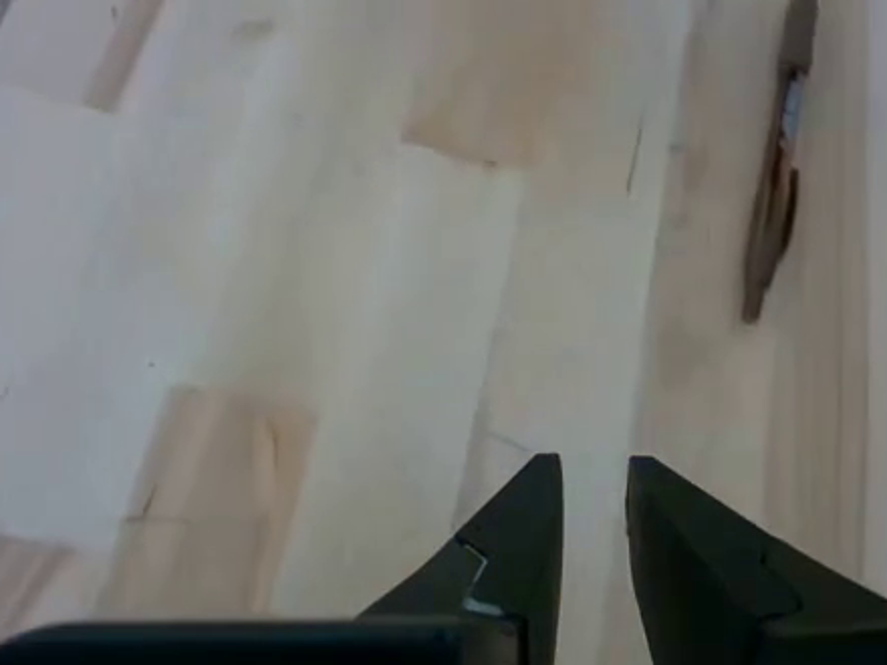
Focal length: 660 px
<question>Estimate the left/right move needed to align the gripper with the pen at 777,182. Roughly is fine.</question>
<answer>Right: 8 cm.</answer>
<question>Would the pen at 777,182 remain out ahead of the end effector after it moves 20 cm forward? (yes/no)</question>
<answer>No.</answer>
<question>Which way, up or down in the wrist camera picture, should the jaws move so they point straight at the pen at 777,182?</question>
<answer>Up.</answer>
